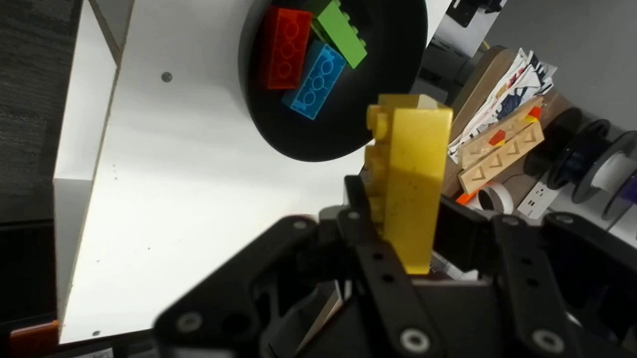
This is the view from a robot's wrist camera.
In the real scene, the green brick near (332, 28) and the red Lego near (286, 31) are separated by 41 millimeters, point to point.
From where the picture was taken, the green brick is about 305 millimeters away.
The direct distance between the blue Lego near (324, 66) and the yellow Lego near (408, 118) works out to 223 millimeters.
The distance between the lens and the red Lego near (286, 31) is 292 millimeters.
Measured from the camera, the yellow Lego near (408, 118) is 121 millimeters away.
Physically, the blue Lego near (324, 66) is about 63 millimeters in length.
